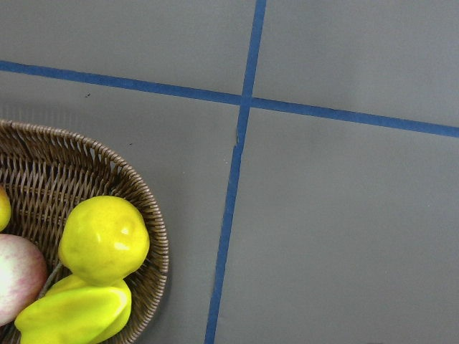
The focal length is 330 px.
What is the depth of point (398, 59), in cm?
33.0
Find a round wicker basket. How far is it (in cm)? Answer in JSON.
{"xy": [53, 168], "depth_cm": 32.9}
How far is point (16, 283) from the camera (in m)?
0.281
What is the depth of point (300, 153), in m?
0.337
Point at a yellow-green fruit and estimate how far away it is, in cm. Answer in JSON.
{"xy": [104, 245], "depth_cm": 26.3}
